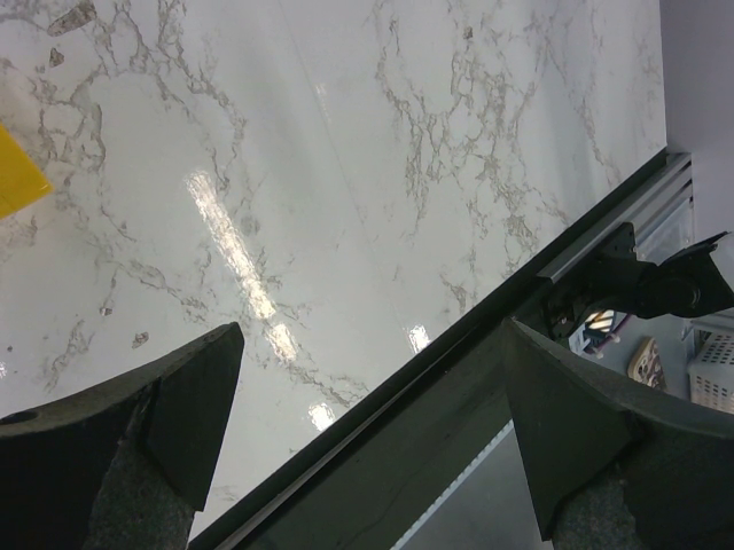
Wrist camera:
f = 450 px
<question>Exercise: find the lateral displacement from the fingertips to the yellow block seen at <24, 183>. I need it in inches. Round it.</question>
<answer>left 5</answer>
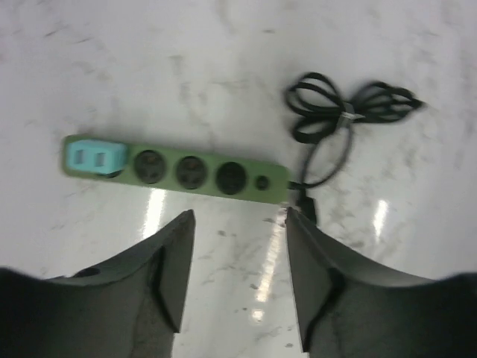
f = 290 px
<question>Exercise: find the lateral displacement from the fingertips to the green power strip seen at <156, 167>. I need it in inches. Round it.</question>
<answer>left 4</answer>
